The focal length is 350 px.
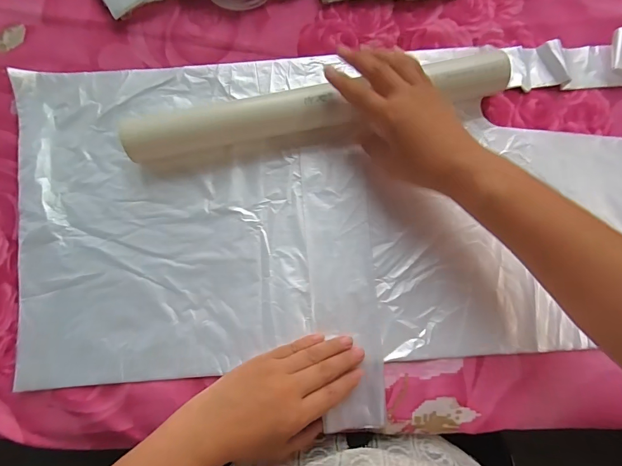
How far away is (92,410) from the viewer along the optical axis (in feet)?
1.066

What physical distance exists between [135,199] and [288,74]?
196 millimetres

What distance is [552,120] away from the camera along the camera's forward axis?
0.359 metres

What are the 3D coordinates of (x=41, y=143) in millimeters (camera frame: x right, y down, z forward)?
(-260, -87, 343)

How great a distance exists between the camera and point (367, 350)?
326 millimetres

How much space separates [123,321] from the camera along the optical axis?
333 mm

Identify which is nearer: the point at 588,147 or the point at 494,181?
the point at 494,181

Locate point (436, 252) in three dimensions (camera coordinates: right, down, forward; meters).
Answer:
(0.120, 0.019, 0.340)

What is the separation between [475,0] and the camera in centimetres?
37.3

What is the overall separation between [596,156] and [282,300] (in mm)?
340

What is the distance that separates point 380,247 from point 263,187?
12.7 centimetres

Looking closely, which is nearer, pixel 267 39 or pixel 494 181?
pixel 494 181

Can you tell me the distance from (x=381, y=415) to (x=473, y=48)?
0.372 meters

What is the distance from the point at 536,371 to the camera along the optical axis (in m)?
0.328

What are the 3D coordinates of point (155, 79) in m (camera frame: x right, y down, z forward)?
(-0.157, -0.155, 0.357)

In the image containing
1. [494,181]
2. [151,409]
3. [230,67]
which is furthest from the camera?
[230,67]

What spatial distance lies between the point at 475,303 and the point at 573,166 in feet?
0.556

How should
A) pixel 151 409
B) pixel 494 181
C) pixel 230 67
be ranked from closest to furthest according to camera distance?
pixel 494 181
pixel 151 409
pixel 230 67

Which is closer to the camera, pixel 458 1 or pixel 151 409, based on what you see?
pixel 151 409

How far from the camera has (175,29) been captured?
14.35 inches

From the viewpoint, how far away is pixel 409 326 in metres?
0.331

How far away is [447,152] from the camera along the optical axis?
0.898ft

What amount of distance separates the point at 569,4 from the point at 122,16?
46.2 centimetres
